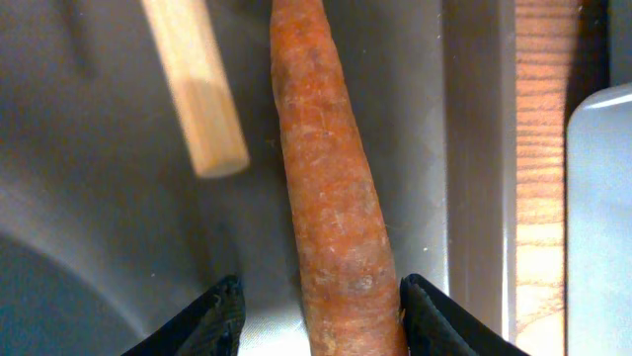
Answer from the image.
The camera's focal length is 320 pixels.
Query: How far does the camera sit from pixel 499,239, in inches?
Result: 4.0 inches
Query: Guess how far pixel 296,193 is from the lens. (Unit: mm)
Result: 84 millimeters
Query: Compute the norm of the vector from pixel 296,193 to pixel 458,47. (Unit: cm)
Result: 7.0 centimeters
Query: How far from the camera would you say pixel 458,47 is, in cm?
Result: 10.2 centimeters
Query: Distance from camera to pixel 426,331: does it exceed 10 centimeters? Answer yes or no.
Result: No
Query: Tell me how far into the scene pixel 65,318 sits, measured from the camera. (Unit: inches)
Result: 3.4 inches
